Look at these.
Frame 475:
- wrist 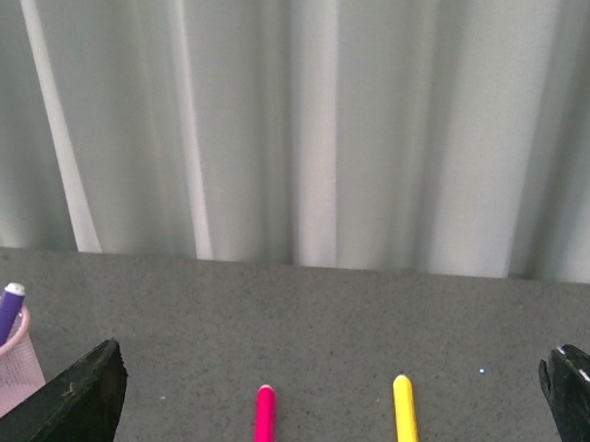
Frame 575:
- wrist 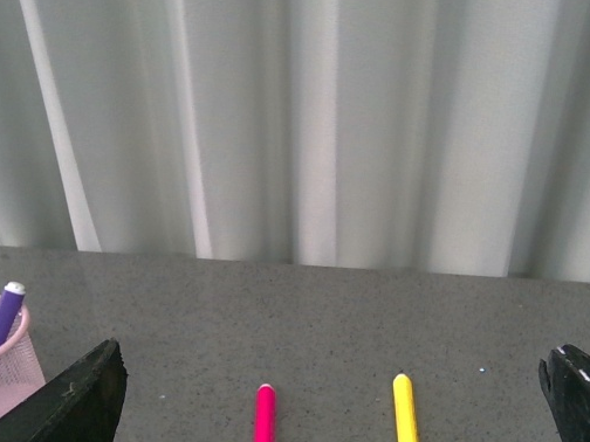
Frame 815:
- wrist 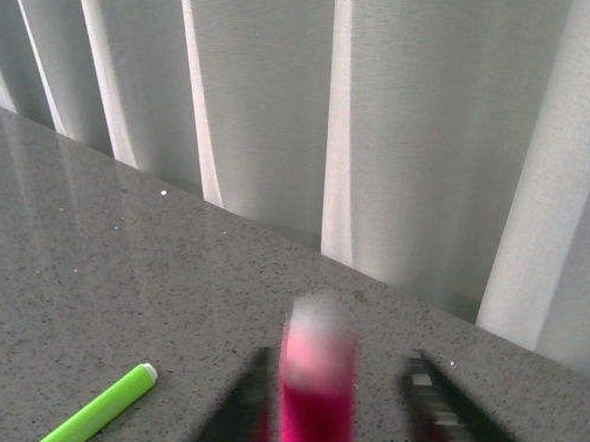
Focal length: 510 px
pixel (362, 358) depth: 0.34 m.
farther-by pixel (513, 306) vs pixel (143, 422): 0.05 m.
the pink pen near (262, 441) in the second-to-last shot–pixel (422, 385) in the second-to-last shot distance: 0.16 m.
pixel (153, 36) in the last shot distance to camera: 0.50 m.
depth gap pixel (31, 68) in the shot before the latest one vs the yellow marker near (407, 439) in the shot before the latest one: 0.23 m.
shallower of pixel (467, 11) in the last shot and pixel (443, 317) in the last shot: Pixel (467, 11) in the last shot.
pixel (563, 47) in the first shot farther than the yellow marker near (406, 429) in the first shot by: 0.13 m.
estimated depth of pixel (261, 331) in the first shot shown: 0.53 m.
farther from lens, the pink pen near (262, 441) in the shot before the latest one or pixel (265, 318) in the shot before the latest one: Pixel (265, 318) in the shot before the latest one.
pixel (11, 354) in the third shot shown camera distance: 0.35 m.
